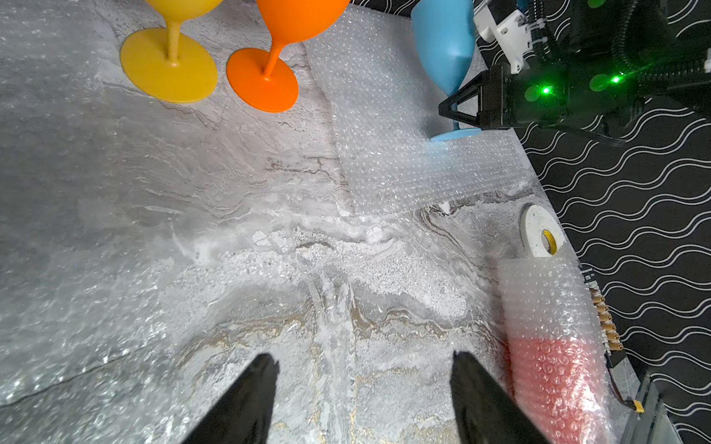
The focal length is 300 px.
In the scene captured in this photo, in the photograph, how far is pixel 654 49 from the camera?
0.763 feet

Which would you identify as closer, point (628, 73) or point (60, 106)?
point (60, 106)

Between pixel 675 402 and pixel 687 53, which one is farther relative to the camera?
pixel 675 402

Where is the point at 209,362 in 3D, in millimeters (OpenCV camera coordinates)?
(-105, 95, 226)

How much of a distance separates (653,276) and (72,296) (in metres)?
0.766

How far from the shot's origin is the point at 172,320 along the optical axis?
222mm

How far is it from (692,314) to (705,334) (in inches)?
1.21

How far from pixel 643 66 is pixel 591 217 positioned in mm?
396

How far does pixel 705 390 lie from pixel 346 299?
655mm

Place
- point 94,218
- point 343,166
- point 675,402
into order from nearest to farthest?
point 94,218 → point 343,166 → point 675,402

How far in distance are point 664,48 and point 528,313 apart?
0.266 meters

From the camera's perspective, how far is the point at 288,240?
28.1 centimetres

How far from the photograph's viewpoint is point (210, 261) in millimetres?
244

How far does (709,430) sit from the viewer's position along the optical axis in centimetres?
49.5

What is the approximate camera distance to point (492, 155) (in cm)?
50.5

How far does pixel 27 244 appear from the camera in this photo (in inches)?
7.73

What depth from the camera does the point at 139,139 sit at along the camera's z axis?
0.798 ft

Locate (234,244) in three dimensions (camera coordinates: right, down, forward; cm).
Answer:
(-10.1, 1.7, 25.6)

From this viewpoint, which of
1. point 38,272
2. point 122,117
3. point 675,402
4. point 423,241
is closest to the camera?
point 38,272

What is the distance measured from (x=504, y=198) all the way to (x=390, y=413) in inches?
14.09

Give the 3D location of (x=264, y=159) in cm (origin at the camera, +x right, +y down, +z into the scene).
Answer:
(-8.8, -5.8, 29.2)

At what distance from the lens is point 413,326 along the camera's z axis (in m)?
0.321

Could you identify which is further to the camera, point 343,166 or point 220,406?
point 343,166
